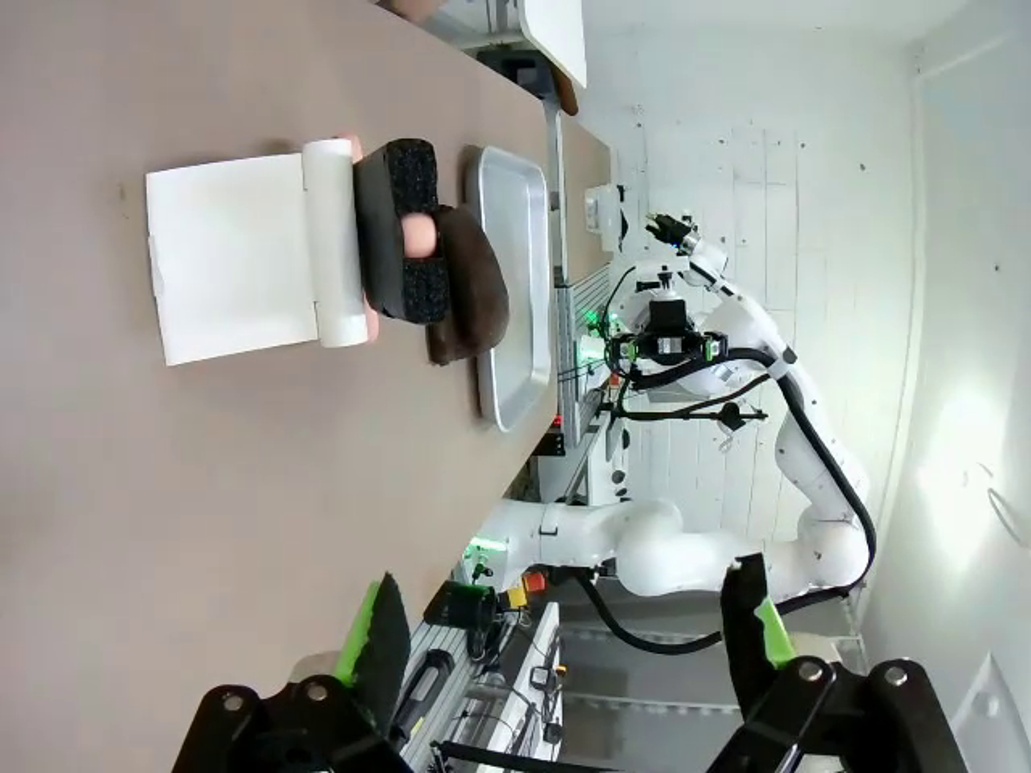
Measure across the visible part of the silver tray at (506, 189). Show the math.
Real size ≈ 36.5 cm
Edges: (504, 152), (521, 419)
Size in pixels = sqrt((521 - 504)^2 + (419 - 152)^2) = 268 px
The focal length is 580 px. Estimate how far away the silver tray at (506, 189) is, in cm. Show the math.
Depth = focal length * real size / size in pixels = 580 * 36.5 / 268 = 79.0 cm
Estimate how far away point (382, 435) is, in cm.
50.1
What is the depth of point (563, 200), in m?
1.953
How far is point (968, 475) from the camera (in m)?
2.381
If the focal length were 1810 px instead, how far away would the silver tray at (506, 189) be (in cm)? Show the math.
Depth = focal length * real size / size in pixels = 1810 * 36.5 / 268 = 246.5 cm
